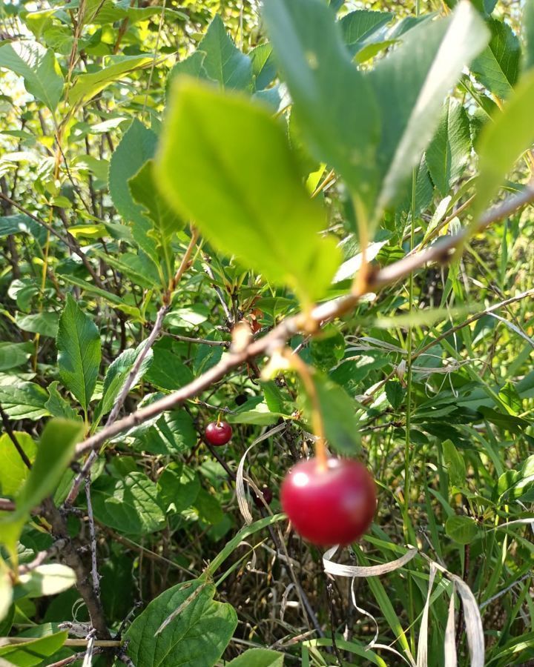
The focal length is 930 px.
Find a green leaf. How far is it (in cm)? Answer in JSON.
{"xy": [243, 187], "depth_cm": 13.8}
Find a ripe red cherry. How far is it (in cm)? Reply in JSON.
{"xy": [329, 500], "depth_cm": 16.1}
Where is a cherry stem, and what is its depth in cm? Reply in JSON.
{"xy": [314, 405], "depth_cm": 15.4}
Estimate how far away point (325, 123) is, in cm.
14.2
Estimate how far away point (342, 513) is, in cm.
15.9
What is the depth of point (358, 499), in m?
0.16
